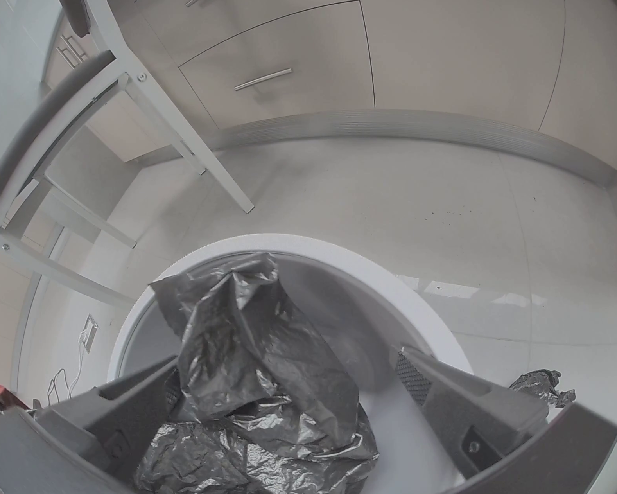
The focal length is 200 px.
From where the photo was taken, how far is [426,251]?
332 mm

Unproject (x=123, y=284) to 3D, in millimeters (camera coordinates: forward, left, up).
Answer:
(500, 606, -126)

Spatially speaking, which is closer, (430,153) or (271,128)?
(430,153)

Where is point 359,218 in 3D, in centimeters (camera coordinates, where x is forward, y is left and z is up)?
(39.8, -10.3, 5.7)

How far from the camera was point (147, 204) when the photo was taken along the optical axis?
683 mm

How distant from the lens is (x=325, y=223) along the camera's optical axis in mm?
412

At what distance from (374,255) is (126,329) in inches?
14.05

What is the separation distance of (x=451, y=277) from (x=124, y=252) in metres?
0.973

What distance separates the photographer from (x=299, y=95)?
40.0 cm

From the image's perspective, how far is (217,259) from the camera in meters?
0.121

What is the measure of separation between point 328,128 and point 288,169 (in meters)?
0.167

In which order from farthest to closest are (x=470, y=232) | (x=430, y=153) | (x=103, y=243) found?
(x=103, y=243)
(x=430, y=153)
(x=470, y=232)

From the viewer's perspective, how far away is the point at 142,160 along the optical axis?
851mm

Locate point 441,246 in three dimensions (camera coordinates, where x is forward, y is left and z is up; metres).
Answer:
(0.329, -0.238, 0.001)

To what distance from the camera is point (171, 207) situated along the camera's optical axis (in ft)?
1.989

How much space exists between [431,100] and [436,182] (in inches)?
6.75

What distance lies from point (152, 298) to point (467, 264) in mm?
430

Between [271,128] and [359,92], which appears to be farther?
[271,128]

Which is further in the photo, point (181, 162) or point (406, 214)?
point (181, 162)

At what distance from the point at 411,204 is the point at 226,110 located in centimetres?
53.0

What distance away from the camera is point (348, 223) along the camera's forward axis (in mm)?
399

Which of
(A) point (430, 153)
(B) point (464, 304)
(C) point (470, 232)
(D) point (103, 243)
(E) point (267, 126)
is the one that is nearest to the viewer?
(B) point (464, 304)

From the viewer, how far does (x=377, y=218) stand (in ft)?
1.273
